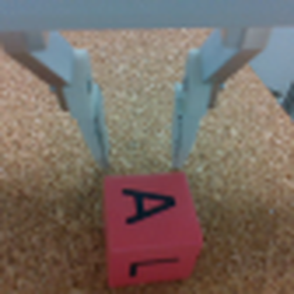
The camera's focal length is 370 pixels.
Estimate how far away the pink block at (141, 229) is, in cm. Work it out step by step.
Real size ≈ 3.5 cm
Opposite edges: (106, 231), (196, 226)
Size in the image = √((196 − 106)² + (231 − 226)²) = 90 px
Distance = focal length × real size ÷ size in the image = 370 × 3.5 ÷ 90 = 14.4 cm
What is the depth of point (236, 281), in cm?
16.6
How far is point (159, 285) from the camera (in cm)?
16.1
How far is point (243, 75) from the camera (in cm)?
27.7
